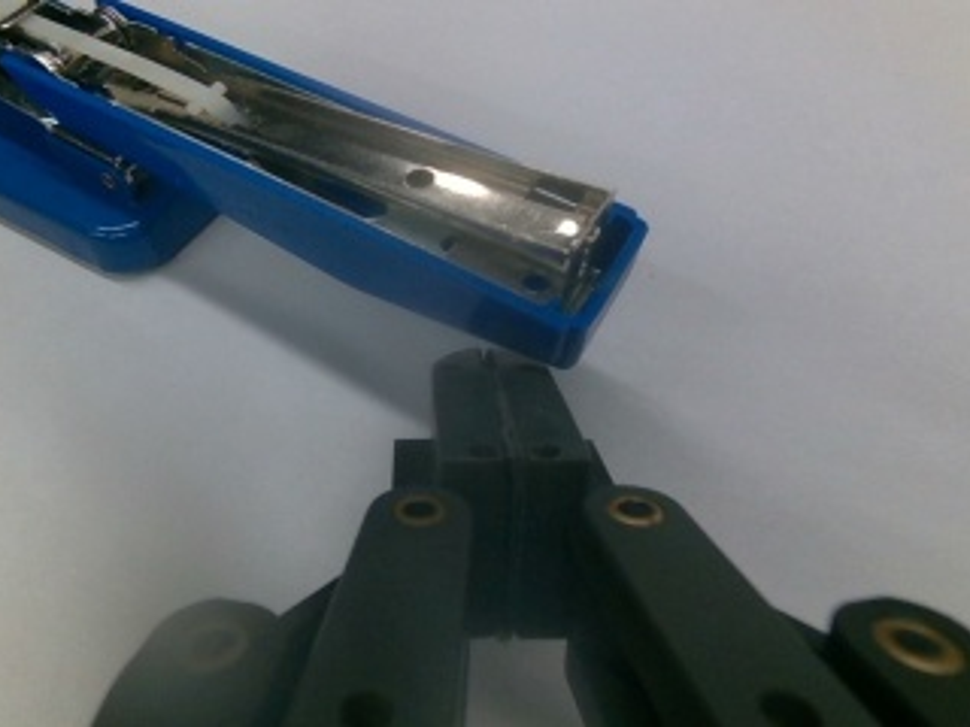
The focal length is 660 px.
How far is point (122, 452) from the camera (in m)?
0.11
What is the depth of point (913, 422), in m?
0.12
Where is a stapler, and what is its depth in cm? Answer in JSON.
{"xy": [286, 183], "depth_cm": 10.0}
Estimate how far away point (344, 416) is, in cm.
11.6
